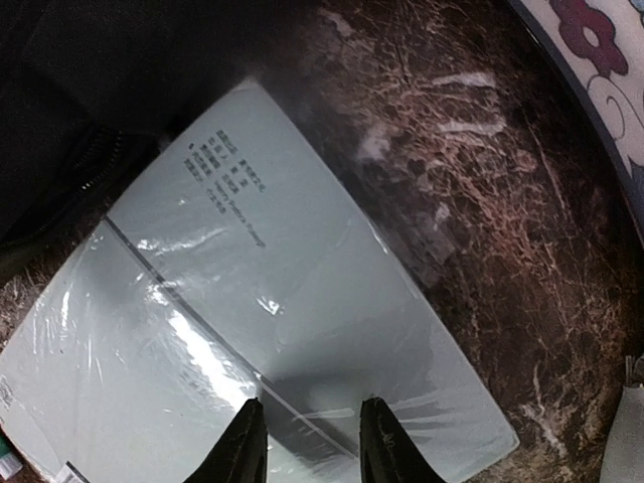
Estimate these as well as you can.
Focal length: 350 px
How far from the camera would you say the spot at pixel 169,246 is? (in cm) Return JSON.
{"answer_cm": 9.6}

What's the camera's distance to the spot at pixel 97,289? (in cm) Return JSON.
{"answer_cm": 10.0}

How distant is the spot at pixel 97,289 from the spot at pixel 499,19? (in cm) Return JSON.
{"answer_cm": 17.1}

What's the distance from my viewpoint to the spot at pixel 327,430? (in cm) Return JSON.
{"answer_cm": 9.9}

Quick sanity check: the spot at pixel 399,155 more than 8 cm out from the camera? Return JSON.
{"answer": true}

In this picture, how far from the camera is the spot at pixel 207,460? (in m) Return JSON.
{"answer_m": 0.062}

